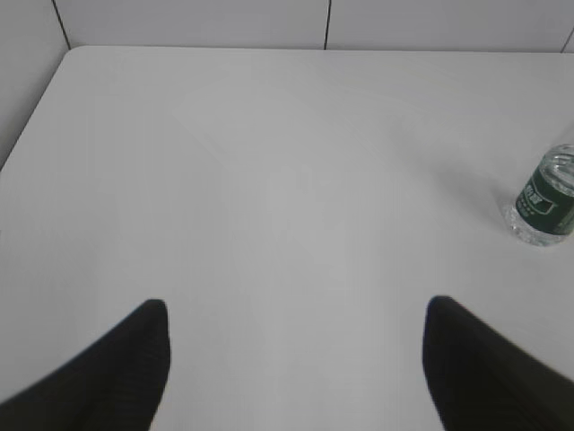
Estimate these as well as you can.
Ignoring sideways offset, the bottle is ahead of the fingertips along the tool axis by 28.0 centimeters.
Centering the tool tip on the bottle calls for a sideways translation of 22.8 centimeters to the right.
